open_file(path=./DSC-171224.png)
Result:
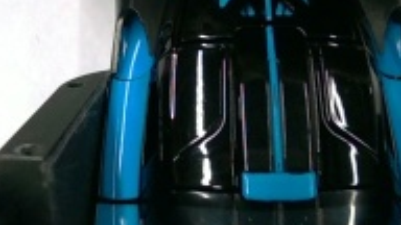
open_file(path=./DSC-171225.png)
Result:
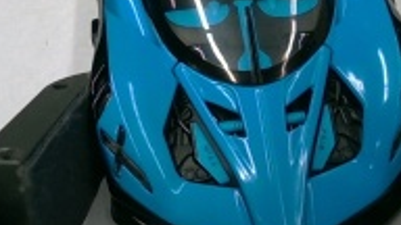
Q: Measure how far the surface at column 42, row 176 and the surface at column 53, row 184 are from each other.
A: ~0.4 cm.
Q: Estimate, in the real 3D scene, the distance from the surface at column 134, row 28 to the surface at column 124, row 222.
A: ~3.8 cm.
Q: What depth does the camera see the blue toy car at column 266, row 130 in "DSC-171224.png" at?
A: ~7.4 cm.
